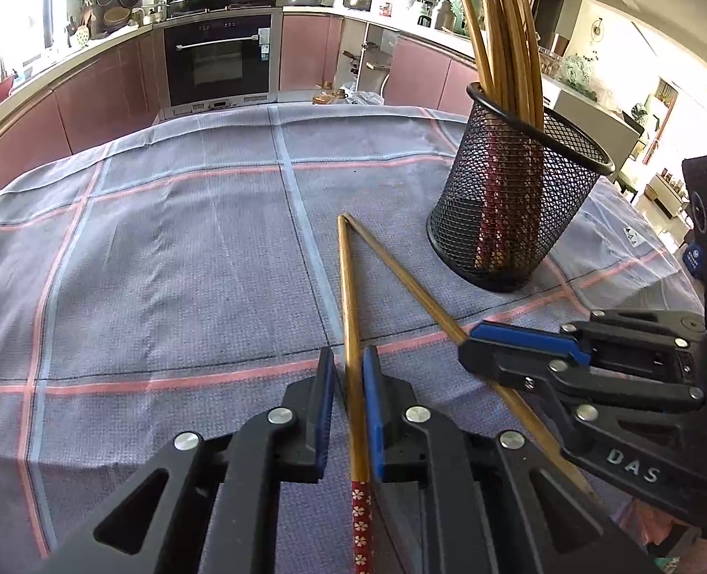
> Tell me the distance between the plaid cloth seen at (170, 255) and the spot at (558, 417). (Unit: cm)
19.3 centimeters
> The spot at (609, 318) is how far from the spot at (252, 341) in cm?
17.3 centimeters
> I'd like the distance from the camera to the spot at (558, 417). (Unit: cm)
7.7 centimeters
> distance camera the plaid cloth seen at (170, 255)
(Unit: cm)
14.9 centimeters
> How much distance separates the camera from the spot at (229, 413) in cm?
10.9 centimeters
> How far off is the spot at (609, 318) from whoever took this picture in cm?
11.3 centimeters
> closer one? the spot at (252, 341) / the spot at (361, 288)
The spot at (252, 341)
